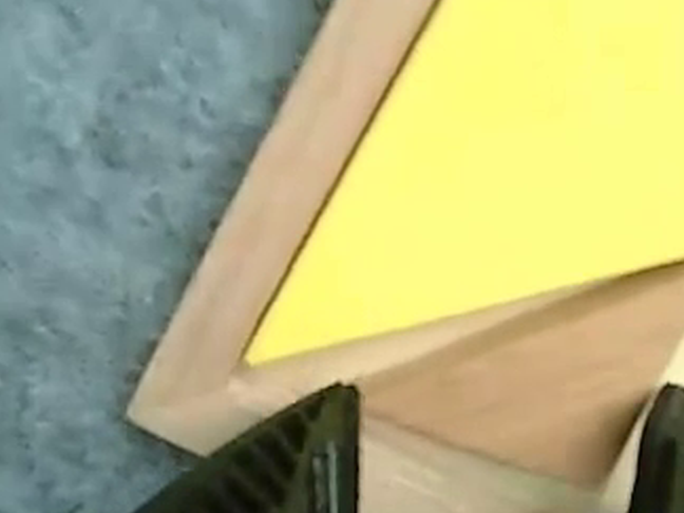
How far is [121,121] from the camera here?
0.392 ft

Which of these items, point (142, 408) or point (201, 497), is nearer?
point (201, 497)

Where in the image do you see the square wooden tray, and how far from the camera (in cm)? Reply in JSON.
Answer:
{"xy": [338, 87], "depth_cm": 10.6}

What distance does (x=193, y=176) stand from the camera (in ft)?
0.40

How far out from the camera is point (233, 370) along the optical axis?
12.4cm

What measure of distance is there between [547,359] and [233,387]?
0.134 ft

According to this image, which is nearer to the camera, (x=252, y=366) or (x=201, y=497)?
(x=201, y=497)

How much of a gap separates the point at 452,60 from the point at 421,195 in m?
0.02

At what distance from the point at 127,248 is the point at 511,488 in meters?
0.06

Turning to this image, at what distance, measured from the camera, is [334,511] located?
4.45 inches

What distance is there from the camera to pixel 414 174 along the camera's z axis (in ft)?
0.35

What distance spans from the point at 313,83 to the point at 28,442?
6.7 cm

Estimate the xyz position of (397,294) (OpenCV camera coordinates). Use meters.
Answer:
(0.007, 0.005, 0.114)

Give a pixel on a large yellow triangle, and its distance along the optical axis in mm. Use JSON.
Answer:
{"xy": [587, 87], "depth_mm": 102}

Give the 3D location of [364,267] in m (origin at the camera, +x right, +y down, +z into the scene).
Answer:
(0.003, 0.001, 0.113)

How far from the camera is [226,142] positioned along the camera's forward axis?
119 mm

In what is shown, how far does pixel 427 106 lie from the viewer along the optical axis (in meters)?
0.10

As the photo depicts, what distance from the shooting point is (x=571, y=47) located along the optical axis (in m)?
0.10
